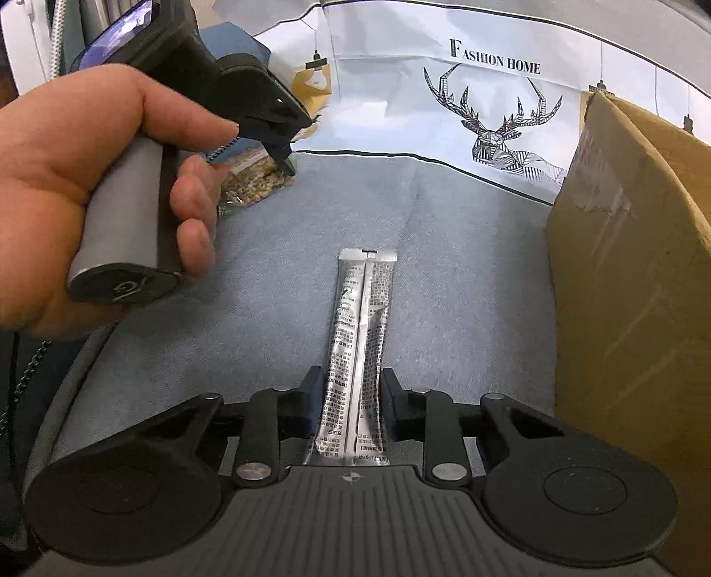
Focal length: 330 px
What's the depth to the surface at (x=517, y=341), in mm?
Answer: 181 mm
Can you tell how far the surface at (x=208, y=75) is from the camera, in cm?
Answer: 12.4 cm
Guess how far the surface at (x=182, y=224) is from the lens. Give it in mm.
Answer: 100 mm
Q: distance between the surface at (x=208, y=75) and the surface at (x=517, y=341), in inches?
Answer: 8.8 in
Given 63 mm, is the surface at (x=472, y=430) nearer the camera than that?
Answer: nope
